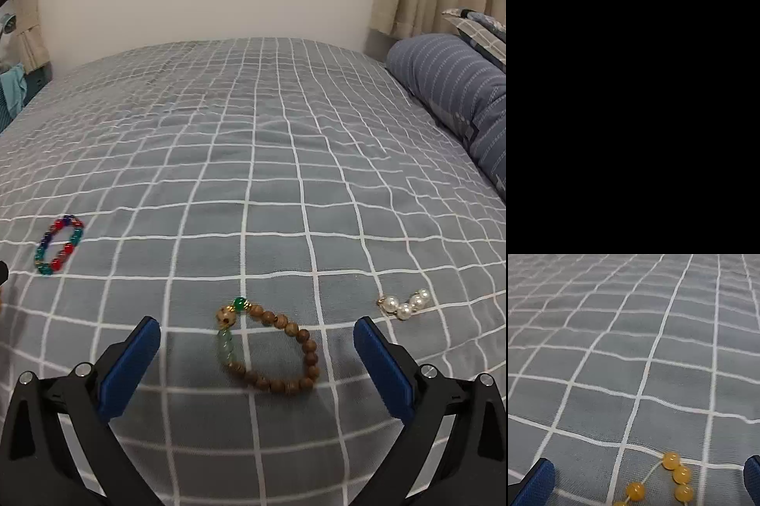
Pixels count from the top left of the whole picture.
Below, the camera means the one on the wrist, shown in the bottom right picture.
Question: How far is the spot at x=677, y=404 from me, looking through this camera? Answer in a sentence.
Answer: That's 152 millimeters.

Question: How far would I have to move to get from the spot at x=723, y=295 to the bed at pixel x=689, y=307 in a straight line? Answer in a sentence.
Answer: It comes to 61 millimeters.

Question: Check whether the spot at x=723, y=295 lies at a greater depth than the spot at x=509, y=277.
Answer: No.

Question: Depth estimate for the bed at pixel x=689, y=307, please. Answer in a sentence.
Answer: The depth is 239 millimeters.

